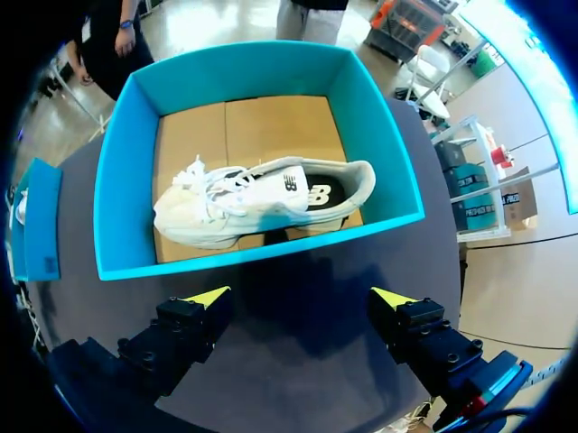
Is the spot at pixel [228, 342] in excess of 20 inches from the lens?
no
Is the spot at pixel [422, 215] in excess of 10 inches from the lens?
no
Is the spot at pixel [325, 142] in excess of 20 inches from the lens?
no
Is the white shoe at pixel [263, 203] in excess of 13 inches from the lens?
no
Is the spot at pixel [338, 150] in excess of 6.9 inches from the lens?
yes
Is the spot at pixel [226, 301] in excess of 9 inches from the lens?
no
